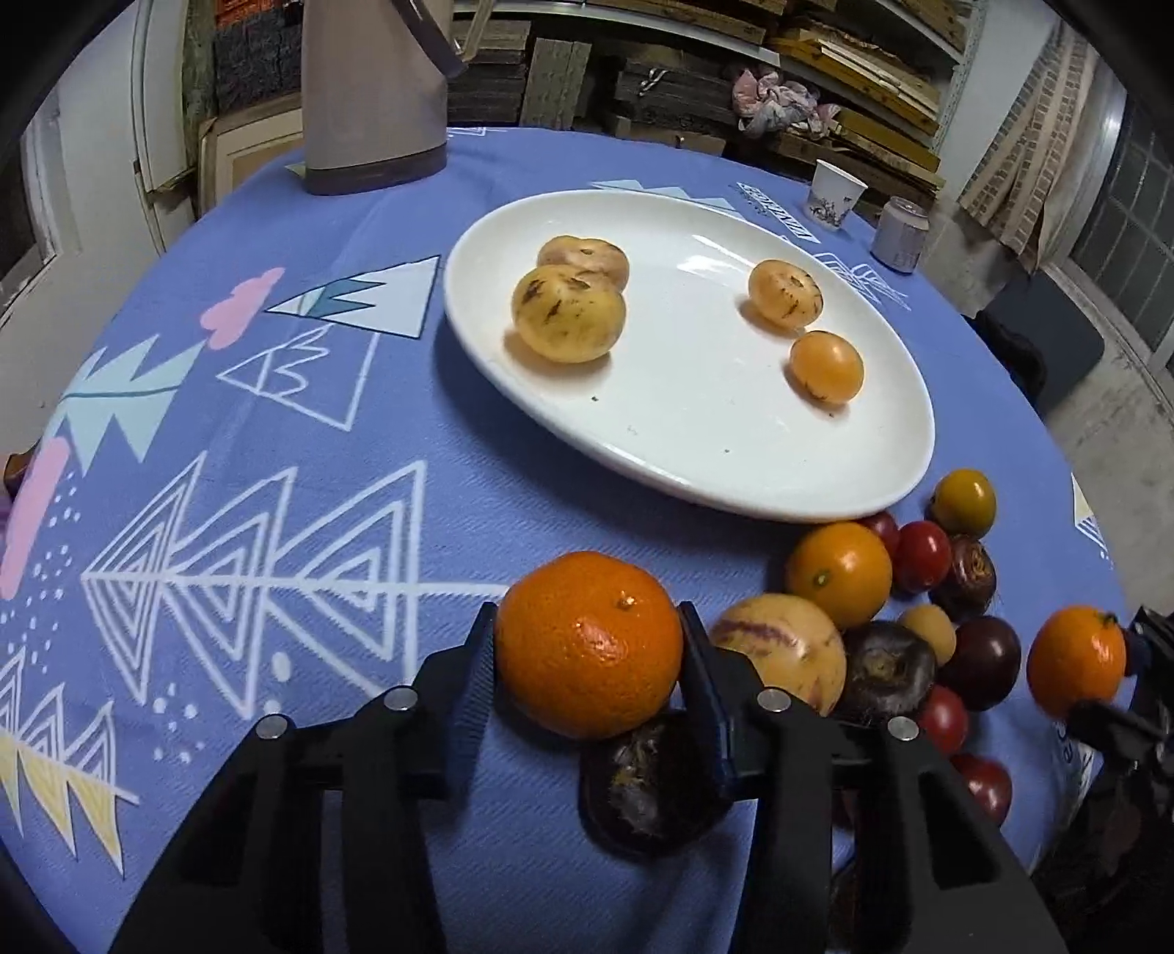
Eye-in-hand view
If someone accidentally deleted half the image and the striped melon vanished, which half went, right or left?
right
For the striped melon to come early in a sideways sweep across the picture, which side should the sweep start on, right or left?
right
